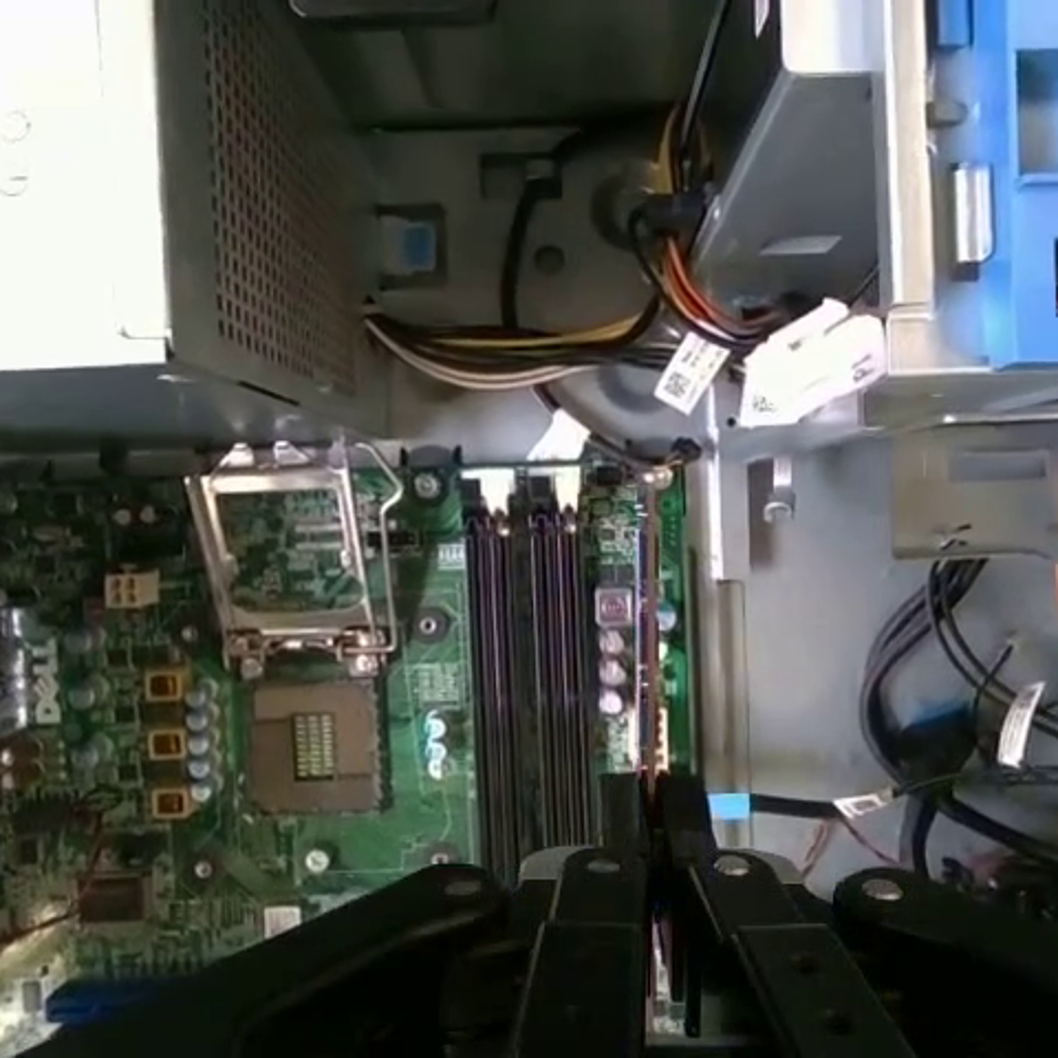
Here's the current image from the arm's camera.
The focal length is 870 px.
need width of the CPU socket Roughly 4 cm
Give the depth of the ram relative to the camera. Roughly 26 cm
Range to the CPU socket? Roughly 27 cm
